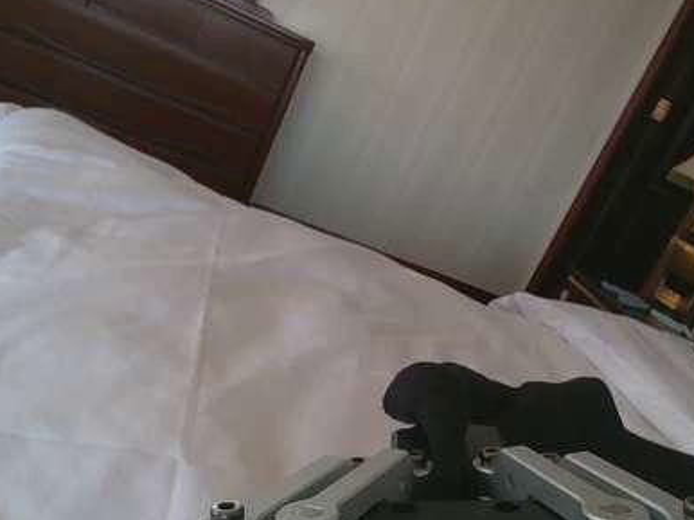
Need the farther of the point at <60, 220> and the point at <630, 258> from the camera.
Answer: the point at <630, 258>
Give the 3D distance separating the point at <60, 220> and the point at <13, 175>.
Answer: 0.13 m
Is it more than 8 m from the camera to the point at <425, 155>? (Y/N)
Answer: N
Can you tell me which is farther away, the point at <13, 175> or the point at <446, 71>?
Answer: the point at <446, 71>
Does the point at <299, 60> lie beyond 1.5 m of the camera? (Y/N)
Answer: Y
